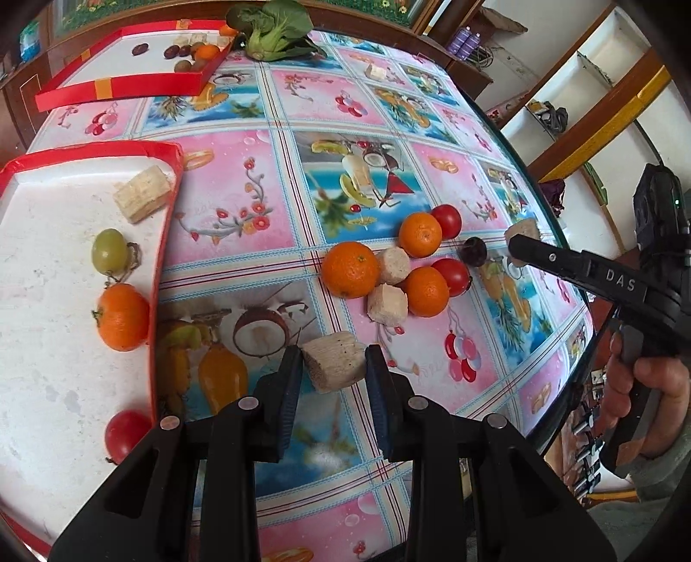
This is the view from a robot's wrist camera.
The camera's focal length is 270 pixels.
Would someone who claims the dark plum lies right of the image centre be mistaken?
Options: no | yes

no

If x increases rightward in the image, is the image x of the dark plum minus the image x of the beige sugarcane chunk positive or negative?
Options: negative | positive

positive

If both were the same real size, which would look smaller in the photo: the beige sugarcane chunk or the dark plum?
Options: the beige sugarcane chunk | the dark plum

the dark plum

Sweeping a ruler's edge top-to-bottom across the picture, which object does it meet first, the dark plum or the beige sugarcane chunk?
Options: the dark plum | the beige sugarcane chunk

the dark plum

